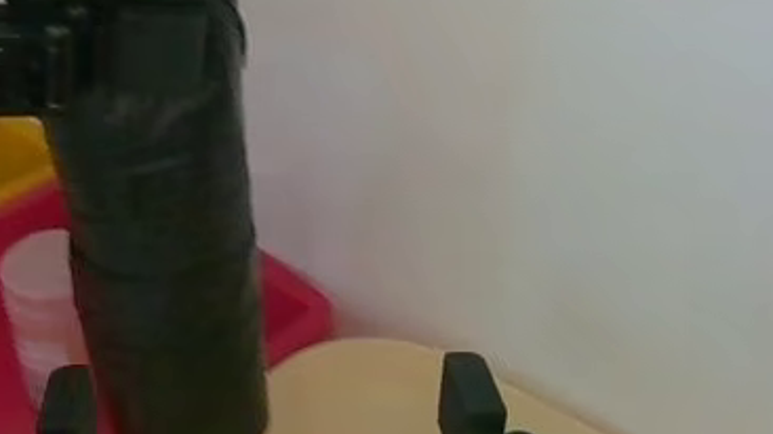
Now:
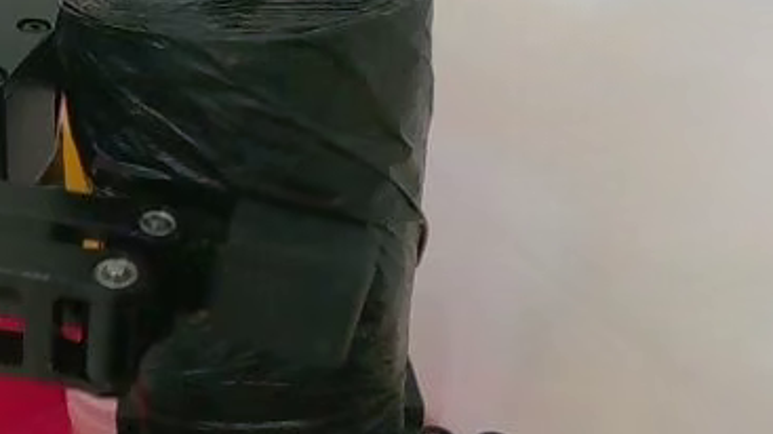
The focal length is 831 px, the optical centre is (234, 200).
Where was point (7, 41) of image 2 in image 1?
out of view
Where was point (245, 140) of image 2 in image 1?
out of view
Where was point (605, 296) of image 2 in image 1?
[414, 131]
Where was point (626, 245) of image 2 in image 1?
[421, 87]
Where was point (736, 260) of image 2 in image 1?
[491, 79]
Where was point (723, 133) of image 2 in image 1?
out of view
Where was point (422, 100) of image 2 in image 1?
out of view
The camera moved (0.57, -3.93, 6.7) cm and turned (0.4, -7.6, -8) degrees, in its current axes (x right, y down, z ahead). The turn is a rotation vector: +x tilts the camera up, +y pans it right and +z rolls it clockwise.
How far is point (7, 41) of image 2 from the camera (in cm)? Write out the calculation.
Same point in image 1: out of view, so can't triangulate
Depth by eye ≈ 11.8 cm
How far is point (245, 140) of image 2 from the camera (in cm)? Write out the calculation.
Same point in image 1: out of view, so can't triangulate
Depth by eye ≈ 10.5 cm
